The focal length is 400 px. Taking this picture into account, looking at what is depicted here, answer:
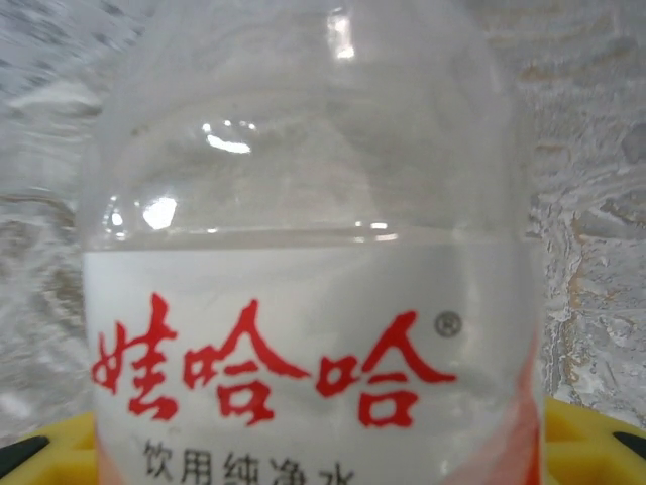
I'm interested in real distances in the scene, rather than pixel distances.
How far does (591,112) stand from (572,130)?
1.4 centimetres

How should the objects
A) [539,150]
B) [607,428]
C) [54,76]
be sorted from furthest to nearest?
1. [54,76]
2. [539,150]
3. [607,428]

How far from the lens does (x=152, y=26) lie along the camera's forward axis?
314 millimetres

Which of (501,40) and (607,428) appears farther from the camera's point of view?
(501,40)

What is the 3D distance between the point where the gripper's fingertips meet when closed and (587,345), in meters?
0.158

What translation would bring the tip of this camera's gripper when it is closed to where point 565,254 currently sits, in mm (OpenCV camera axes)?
(121, -30, 105)

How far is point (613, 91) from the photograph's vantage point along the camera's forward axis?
0.208 meters

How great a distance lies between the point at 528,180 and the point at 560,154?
2.2cm

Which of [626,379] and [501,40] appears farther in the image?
[501,40]

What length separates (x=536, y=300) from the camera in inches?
7.60

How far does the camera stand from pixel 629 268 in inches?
7.46

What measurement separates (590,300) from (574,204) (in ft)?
0.161

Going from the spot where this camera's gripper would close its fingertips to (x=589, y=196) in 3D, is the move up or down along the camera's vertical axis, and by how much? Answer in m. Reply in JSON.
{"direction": "up", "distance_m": 0.059}

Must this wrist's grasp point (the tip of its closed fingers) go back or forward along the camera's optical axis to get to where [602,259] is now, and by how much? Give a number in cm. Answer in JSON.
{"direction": "forward", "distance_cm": 10.0}

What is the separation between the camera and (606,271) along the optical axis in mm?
192

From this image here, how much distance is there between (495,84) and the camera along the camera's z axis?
225 mm

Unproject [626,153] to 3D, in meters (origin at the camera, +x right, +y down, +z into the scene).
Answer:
(0.155, -0.046, 0.200)

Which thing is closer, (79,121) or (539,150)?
(539,150)

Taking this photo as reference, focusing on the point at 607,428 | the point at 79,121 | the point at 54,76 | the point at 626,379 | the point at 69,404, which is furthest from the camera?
the point at 54,76

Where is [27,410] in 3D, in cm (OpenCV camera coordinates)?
(-20.3, 11.5, 26.7)

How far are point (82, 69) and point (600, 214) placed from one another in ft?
1.266

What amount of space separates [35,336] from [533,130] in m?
0.352

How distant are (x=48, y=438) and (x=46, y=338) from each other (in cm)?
26.3

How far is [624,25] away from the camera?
0.214 meters

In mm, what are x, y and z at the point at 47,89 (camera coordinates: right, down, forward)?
(-234, -130, 330)

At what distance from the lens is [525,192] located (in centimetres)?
20.9

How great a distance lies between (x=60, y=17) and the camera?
303 mm
